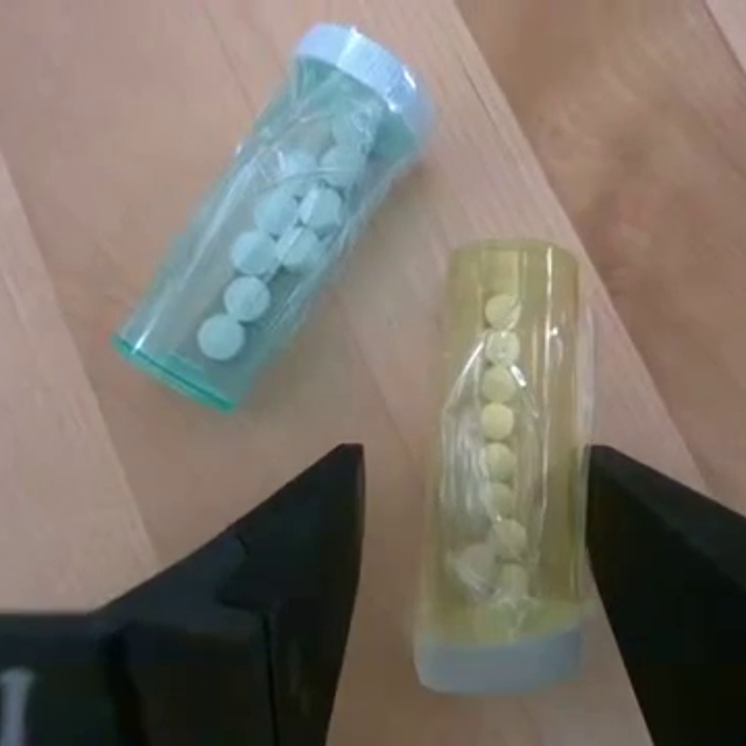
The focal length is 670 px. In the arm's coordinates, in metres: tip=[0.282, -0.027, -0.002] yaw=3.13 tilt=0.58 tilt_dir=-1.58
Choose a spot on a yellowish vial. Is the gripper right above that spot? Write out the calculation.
Yellowish vial: at (496, 488)
Where the gripper would land: (482, 485)
Gap right in the picture ≈ 0.002 m
Gap up in the picture ≈ -0.001 m
Picture right, in the arm's axes = (cos(yaw), sin(yaw)) = (cos(3.13), sin(3.13)) = (-1.000, 0.012)
Picture up, in the arm's axes = (-sin(yaw), cos(yaw)) = (-0.012, -1.000)
Move = gap right · picture right + gap up · picture up = 0.002 · (-1.000, 0.012) + (-0.001) · (-0.012, -1.000) = (-0.002, 0.001) m
New position = tip + move = (0.282, -0.027) + (-0.002, 0.001) = (0.280, -0.026) m
Length of the move = √((-0.002)² + 0.001²) = 0.002 m
Lined up (within 0.02 m)? 0.002 < 0.02, so yes
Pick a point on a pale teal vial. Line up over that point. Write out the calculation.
Pale teal vial: at (274, 214)
Where the gripper would land: (482, 485)
Gap right in the picture ≈ -0.033 m
Gap up in the picture ≈ 0.041 m
Picture right, in the arm's axes = (cos(yaw), sin(yaw)) = (cos(3.13), sin(3.13)) = (-1.000, 0.012)
Picture up, in the arm's axes = (-sin(yaw), cos(yaw)) = (-0.012, -1.000)
Move = gap right · picture right + gap up · picture up = -0.033 · (-1.000, 0.012) + 0.041 · (-0.012, -1.000) = (0.033, -0.041) m
New position = tip + move = (0.282, -0.027) + (0.033, -0.041) = (0.315, -0.068) m
Length of the move = √(0.033² + (-0.041)²) = 0.053 m
Lined up already (within 0.02 m)? 0.053 ≥ 0.02, so no
